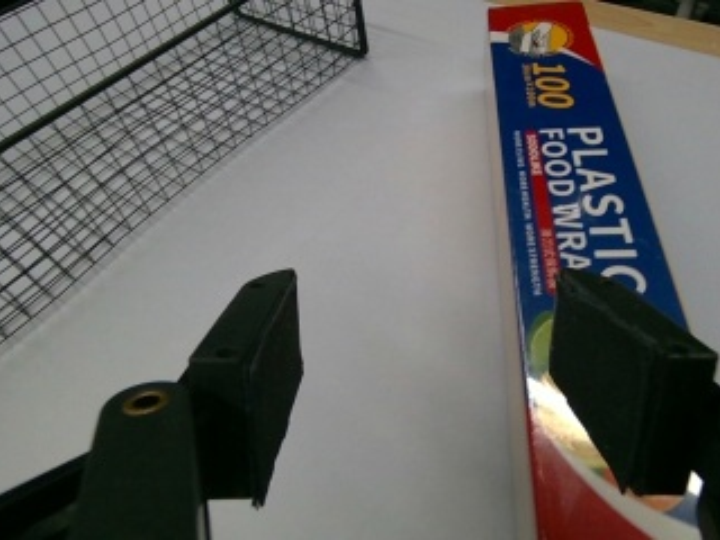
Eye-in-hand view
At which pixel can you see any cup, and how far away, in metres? I don't see any cup in this image.
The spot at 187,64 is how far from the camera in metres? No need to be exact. 0.38 m
